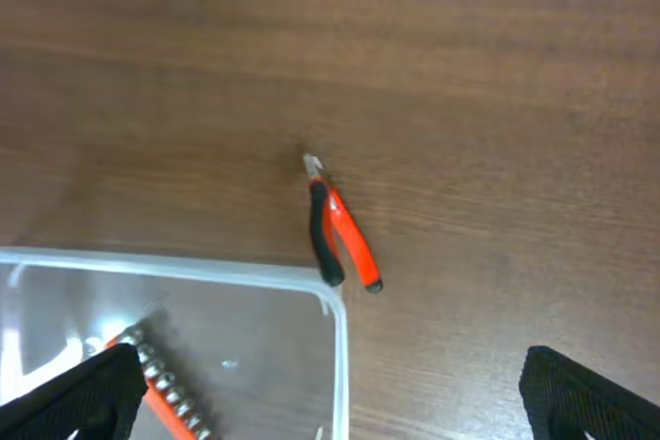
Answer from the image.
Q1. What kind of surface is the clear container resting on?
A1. A brown wooden surface

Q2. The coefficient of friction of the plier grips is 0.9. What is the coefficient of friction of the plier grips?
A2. It is 0.9

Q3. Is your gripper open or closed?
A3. Open

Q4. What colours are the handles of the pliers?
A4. The handles of the pliers are red and black.

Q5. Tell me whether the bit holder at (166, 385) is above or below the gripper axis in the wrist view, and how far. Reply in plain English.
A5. In the wrist camera image, the vertical offset of the bit holder at (166, 385) from the gripper's pointing line is 17.5 centimeters down.

